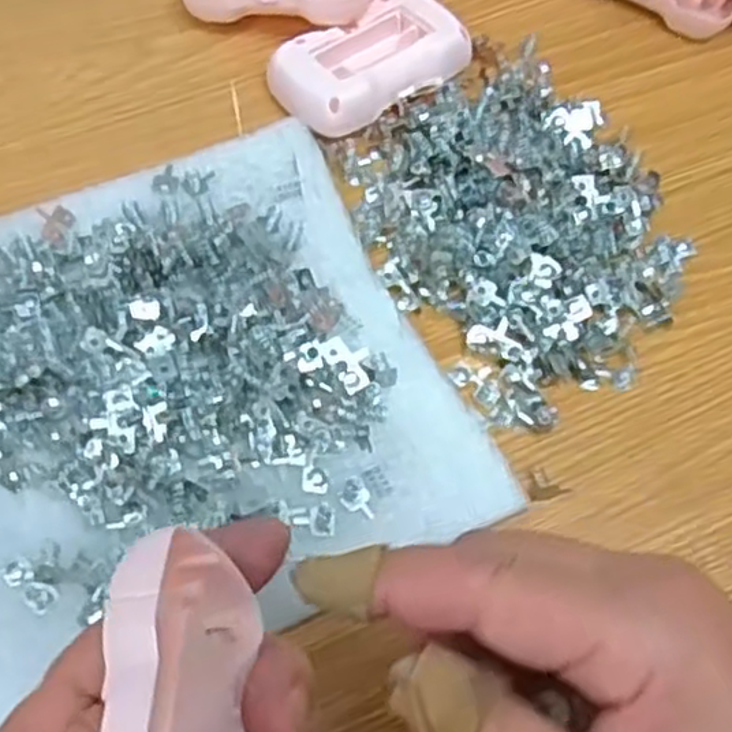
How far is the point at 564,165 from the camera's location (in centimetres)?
36.8

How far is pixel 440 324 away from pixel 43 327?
0.15 m

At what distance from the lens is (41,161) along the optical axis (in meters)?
0.37

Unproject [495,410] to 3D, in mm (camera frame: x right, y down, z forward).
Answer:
(48, 16, 336)

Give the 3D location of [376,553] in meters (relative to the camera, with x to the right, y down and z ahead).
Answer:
(0.002, 0.045, 0.218)

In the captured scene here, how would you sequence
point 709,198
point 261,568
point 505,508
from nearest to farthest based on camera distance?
point 261,568 → point 505,508 → point 709,198

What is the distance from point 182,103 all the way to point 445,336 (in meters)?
0.16

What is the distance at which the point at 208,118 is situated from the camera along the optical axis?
1.264ft

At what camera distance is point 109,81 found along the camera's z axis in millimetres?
387

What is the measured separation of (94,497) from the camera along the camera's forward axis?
0.961 ft

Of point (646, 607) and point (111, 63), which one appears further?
point (111, 63)

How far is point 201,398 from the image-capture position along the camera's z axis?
1.016 ft

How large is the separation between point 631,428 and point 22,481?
0.22 metres

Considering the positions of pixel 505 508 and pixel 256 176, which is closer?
pixel 505 508

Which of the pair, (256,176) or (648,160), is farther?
(648,160)

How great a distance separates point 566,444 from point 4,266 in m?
0.22

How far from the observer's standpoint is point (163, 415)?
0.30 metres

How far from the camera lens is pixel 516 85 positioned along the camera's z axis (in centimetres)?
39.8

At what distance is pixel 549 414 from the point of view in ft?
1.09

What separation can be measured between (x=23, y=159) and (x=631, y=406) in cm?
26.8

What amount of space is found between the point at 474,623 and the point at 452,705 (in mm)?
21

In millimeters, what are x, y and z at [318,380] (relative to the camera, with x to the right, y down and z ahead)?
(-17, 5, 316)

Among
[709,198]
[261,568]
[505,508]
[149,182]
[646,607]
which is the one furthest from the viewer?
[709,198]
